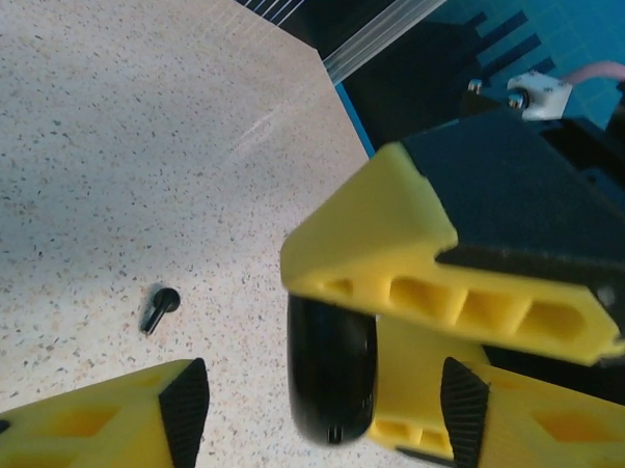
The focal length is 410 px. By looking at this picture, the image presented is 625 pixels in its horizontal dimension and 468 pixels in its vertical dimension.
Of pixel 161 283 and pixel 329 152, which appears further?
pixel 329 152

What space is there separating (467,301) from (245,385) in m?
0.235

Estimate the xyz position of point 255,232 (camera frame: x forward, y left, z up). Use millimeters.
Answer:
(361, 50, 1)

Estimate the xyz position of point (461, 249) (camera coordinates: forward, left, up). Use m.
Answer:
(0.067, -0.025, -0.003)

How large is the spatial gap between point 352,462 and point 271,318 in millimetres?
135

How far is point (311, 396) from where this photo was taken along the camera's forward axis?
88 millimetres

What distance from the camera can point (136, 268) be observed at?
25.5cm

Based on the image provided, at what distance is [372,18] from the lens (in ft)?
2.293

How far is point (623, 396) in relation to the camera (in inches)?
3.61

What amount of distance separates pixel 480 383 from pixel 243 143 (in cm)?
36.9

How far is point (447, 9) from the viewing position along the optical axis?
66.5cm

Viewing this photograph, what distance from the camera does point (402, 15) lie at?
683 mm

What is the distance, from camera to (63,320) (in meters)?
0.209

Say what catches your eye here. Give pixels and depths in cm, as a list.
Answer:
- black earbud (159, 308): 24.6 cm

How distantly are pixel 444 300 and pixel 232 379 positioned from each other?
230mm

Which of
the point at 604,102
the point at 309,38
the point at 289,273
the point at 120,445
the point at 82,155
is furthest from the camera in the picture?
the point at 309,38

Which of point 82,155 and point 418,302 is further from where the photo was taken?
point 82,155

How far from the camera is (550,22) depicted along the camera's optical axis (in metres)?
0.588
